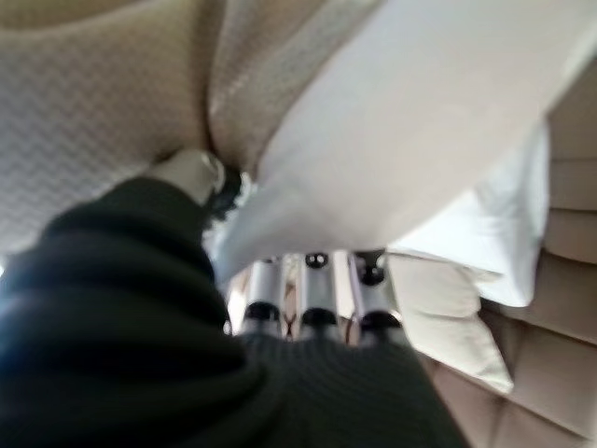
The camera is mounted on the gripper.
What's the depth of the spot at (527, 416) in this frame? 67.1 centimeters
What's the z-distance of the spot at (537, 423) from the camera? 65.6 centimeters
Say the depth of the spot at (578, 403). 61.8 centimeters
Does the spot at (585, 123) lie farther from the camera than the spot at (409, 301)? No
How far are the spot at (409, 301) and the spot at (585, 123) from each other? 48.4 centimeters
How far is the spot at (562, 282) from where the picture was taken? 68.7 centimeters
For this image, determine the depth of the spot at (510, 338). 73.0 centimeters
